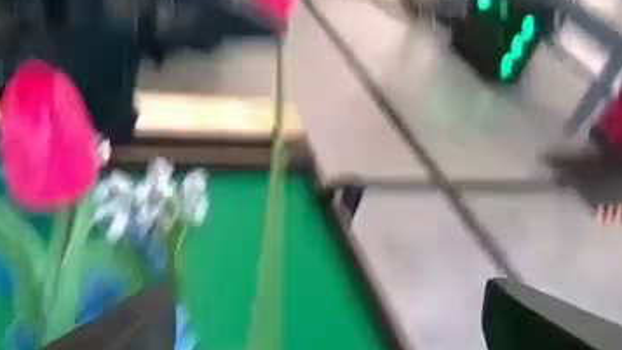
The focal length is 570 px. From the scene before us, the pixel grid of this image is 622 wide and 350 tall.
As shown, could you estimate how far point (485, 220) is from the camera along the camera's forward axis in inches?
93.38

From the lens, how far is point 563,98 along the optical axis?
3.585 meters

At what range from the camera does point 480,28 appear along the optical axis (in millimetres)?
3574

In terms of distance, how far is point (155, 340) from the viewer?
0.296 feet

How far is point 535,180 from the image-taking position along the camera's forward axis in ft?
9.003

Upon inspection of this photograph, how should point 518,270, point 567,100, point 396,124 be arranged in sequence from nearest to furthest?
1. point 518,270
2. point 396,124
3. point 567,100

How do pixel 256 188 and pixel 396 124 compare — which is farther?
pixel 396 124

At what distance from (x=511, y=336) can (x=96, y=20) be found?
0.244m

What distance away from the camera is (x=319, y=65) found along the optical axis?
3.073 m

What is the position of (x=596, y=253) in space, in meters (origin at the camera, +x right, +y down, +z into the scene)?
(1.173, 0.328, 2.420)

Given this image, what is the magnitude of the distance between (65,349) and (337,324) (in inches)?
23.28

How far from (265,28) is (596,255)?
95.11 inches

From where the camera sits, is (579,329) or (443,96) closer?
(579,329)

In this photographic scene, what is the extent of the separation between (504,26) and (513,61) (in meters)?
0.206

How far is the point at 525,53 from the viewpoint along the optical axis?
135.78 inches

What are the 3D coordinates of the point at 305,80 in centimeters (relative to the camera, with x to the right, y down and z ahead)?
(-3.4, -46.4, 288.6)

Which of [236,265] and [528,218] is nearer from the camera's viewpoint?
[236,265]

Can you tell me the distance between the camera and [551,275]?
7.257ft

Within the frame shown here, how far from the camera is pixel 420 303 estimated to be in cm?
189.0

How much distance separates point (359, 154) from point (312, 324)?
1.897 m

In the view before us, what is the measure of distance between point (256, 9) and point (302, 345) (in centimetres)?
38.7

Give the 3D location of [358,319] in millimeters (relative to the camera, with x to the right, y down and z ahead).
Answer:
(53, 168, 658)

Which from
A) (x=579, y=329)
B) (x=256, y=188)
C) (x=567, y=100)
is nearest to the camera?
(x=579, y=329)
